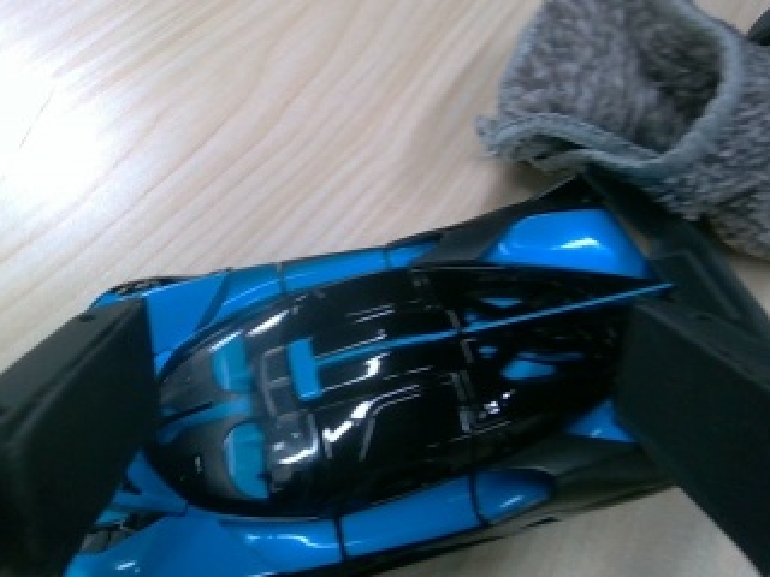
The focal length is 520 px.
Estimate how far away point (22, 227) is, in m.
0.15
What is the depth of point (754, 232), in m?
0.14
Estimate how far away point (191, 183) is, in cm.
16.1
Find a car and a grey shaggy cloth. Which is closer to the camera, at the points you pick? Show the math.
Car: pixel (388, 429), depth ≈ 9.1 cm
Grey shaggy cloth: pixel (648, 97), depth ≈ 14.0 cm
Comparison: 9.1 < 14.0
Answer: car
